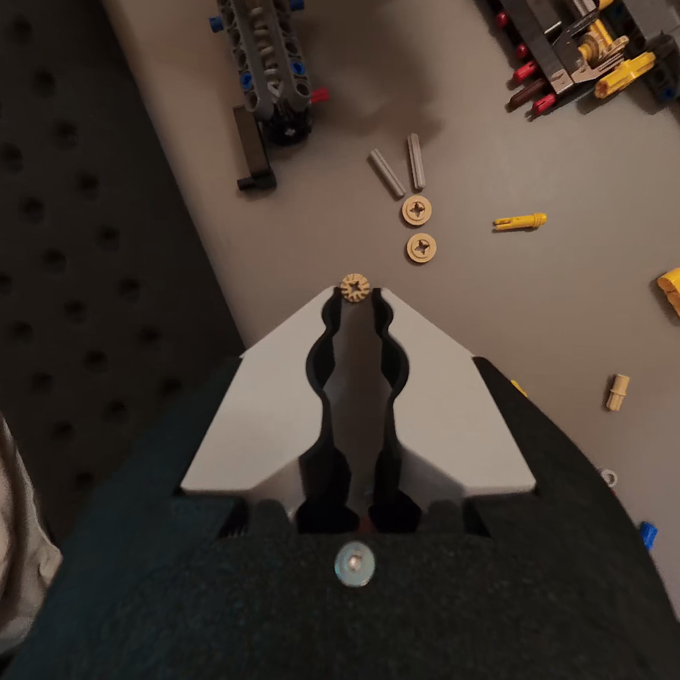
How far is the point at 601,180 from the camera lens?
0.463ft

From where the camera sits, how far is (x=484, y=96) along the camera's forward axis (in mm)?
144

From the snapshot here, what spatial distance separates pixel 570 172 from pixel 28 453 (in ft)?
0.839

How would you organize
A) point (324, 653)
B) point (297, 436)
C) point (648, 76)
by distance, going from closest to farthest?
point (324, 653)
point (297, 436)
point (648, 76)

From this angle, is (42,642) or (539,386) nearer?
(42,642)

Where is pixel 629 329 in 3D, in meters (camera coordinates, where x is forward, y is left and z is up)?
(0.144, -0.130, 0.005)

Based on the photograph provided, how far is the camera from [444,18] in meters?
0.143

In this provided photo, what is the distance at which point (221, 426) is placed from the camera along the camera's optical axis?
78 mm

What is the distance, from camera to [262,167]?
5.45 inches

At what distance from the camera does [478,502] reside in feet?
0.201

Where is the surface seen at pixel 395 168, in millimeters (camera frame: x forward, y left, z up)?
(149, -26, 77)

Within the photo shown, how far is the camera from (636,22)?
0.128 metres

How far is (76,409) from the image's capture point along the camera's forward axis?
0.477 ft

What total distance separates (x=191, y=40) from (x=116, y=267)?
108 mm

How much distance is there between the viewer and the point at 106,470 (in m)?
0.146

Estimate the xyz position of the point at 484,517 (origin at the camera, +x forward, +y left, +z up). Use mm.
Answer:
(59, -25, -30)

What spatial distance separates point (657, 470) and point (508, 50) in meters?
0.198

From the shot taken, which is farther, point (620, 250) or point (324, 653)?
point (620, 250)

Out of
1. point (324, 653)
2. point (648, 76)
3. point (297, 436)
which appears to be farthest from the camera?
point (648, 76)

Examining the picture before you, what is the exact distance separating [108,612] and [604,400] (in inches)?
7.04

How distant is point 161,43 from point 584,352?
9.22 inches

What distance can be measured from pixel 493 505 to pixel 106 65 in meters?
0.205
